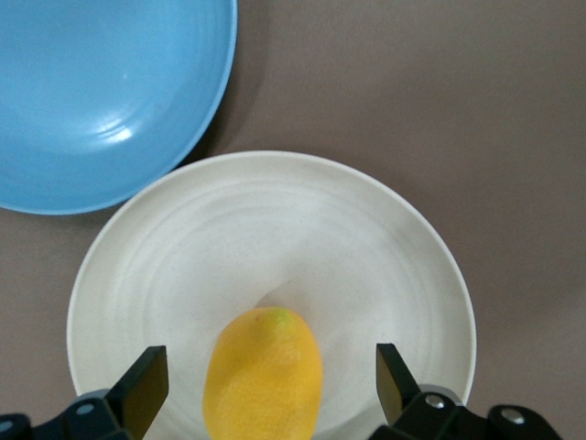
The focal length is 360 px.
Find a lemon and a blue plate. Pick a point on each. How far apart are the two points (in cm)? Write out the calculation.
Lemon: at (265, 371), depth: about 16.3 cm
Blue plate: at (113, 84), depth: about 19.0 cm
Difference in the image plane: about 16.7 cm
Depth difference = 19.0 - 16.3 = 2.7 cm
Distance = sqrt(difference in the image plane^2 + depth difference^2) = sqrt(16.7^2 + 2.7^2) = 16.9 cm
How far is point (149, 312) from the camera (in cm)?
21.0
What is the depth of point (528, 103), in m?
0.195
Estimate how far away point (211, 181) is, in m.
0.186
